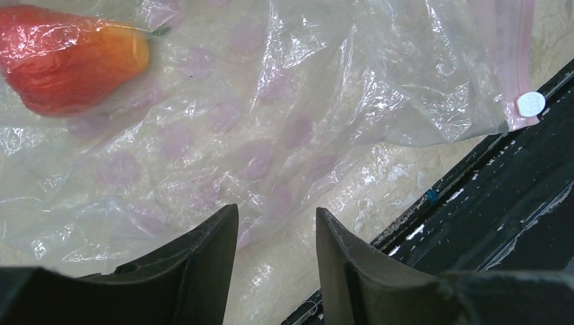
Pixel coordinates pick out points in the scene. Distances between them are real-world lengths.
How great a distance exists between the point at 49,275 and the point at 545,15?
1.207 ft

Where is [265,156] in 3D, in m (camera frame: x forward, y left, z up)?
(0.214, 0.019, 0.006)

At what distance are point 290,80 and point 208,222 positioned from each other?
137mm

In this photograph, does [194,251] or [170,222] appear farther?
[170,222]

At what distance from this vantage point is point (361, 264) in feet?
0.250

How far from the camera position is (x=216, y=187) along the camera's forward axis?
0.677 ft

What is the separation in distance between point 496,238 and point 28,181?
0.350 meters

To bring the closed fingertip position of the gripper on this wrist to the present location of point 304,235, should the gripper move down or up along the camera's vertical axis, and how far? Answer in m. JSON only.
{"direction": "down", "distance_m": 0.030}

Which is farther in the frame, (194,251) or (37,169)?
(37,169)

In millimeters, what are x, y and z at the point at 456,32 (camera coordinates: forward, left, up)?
(242, -139, 109)

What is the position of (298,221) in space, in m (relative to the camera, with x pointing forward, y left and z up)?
(0.219, -0.006, -0.043)

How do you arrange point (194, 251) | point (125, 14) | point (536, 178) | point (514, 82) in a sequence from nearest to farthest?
1. point (194, 251)
2. point (514, 82)
3. point (125, 14)
4. point (536, 178)

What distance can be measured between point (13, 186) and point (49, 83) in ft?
0.290

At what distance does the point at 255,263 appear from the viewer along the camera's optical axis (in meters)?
0.214

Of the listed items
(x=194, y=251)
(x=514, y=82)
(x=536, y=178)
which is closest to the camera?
(x=194, y=251)

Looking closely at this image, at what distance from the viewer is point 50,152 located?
0.629 ft

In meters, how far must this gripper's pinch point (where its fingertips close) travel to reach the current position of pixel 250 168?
0.071

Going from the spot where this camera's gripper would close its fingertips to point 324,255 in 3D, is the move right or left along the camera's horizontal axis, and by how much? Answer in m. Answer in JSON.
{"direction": "right", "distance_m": 0.020}

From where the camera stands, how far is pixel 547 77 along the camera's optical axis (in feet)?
0.841

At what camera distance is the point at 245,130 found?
21.0cm

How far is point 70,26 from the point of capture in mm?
152

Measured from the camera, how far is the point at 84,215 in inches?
7.66

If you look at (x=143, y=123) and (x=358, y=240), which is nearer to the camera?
(x=358, y=240)

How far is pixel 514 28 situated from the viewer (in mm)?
154

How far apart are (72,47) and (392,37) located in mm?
216

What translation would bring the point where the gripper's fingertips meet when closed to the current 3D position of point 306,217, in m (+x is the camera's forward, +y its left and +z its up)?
(0.072, -0.019, -0.016)

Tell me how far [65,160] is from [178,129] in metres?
0.076
